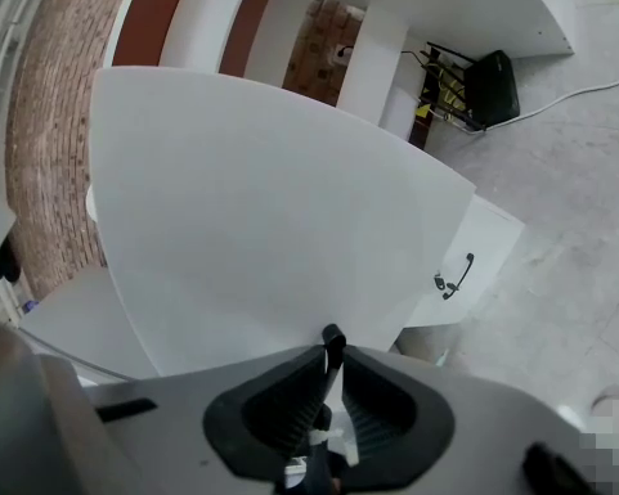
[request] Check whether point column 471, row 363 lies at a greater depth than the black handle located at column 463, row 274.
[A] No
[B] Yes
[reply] [B] Yes
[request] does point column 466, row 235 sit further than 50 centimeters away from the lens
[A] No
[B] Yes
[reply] [A] No
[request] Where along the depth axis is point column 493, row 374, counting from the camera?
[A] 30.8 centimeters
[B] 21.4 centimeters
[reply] [A] 30.8 centimeters
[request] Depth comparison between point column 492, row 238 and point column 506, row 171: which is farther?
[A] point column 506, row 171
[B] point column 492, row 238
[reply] [A] point column 506, row 171
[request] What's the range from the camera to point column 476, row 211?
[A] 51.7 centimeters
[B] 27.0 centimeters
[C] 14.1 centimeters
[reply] [B] 27.0 centimeters
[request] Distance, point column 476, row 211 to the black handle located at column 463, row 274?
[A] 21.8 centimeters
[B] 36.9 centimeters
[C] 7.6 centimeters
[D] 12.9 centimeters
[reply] [D] 12.9 centimeters
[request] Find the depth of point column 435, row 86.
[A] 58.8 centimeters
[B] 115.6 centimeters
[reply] [A] 58.8 centimeters
